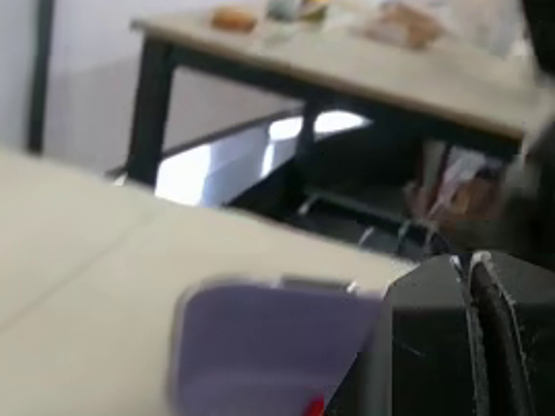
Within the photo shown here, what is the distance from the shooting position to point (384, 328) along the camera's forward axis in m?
0.073

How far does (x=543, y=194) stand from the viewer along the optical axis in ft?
0.717

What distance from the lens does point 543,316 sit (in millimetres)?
69

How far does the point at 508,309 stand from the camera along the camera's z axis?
71 millimetres

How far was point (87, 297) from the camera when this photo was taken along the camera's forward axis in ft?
1.785

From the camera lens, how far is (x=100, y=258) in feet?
1.976

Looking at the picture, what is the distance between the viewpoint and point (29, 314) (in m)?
0.516

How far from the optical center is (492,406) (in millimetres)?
66
